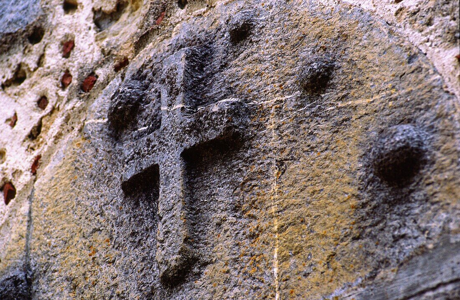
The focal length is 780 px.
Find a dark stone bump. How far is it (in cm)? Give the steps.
Location: (399, 155)
Opposite edges: (385, 181), (412, 126)
Apparent size = √((412 − 385)² + (181 − 126)²) = 61 px
Actual size ≈ 11.5 cm
Depth = focal length × actual size ÷ apparent size = 780 × 11.5 ÷ 61 = 147.0 cm
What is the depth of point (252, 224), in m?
1.606
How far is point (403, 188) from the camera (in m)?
1.443
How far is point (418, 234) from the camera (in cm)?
139.6
